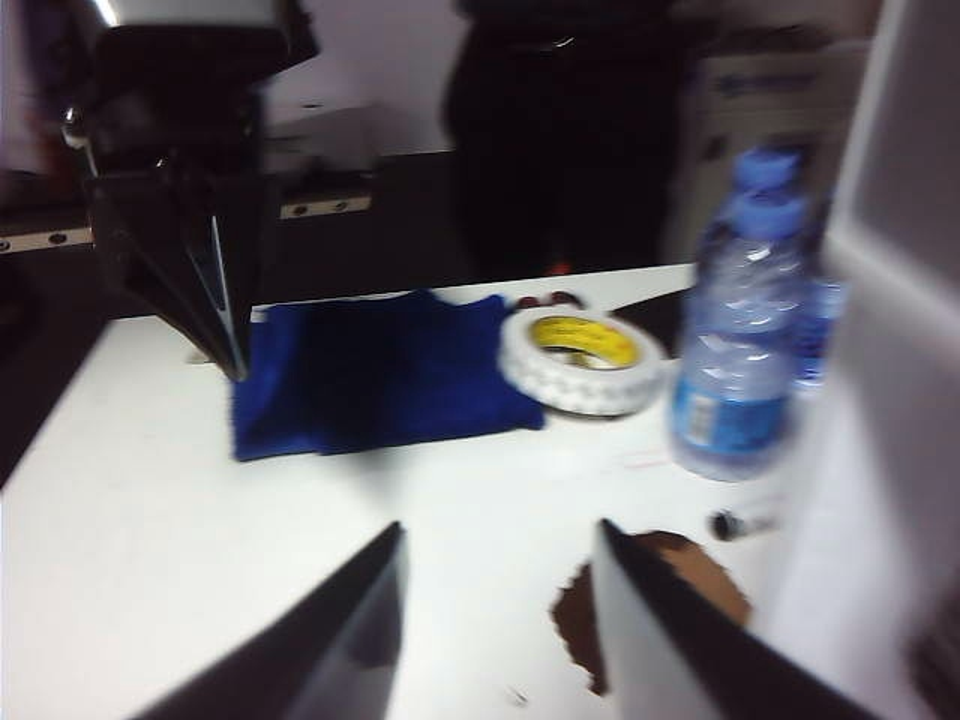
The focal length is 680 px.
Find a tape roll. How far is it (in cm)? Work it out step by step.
Location: (618, 356)
Edges: (501, 350), (661, 373)
Size in the image = √((661 − 501)² + (373 − 350)²) = 162 px
Physical size ≈ 11.2 cm
Depth = focal length × physical size ÷ size in the image = 680 × 11.2 ÷ 162 = 47.0 cm
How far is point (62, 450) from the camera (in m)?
0.46
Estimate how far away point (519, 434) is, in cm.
45.0
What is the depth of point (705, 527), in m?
0.39
